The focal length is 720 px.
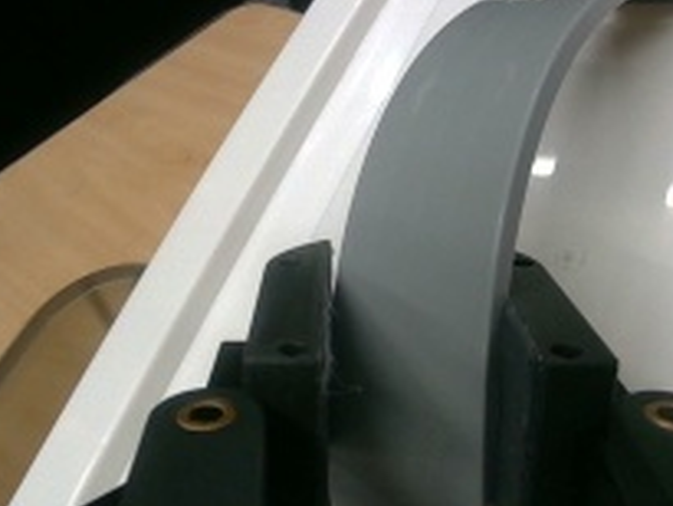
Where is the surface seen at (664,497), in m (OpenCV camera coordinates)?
(0.028, 0.021, 0.060)

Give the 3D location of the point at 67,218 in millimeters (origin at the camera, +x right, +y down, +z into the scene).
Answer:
(-197, -25, 519)

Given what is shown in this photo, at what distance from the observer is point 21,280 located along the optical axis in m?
0.481

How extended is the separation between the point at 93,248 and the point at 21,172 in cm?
13.5

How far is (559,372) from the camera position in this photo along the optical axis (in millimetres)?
72

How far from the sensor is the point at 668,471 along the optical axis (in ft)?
0.207

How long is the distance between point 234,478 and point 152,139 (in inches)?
20.99

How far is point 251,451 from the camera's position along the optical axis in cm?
6.6

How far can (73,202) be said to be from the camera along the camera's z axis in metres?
0.530

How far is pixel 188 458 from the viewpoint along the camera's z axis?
6.6 cm

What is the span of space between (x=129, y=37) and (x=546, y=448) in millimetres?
1319

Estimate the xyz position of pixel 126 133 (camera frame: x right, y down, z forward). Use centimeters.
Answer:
(-17.2, -9.8, 58.2)

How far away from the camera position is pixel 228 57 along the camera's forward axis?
63.3cm

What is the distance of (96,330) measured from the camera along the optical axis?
10.97 inches

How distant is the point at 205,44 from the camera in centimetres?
66.0
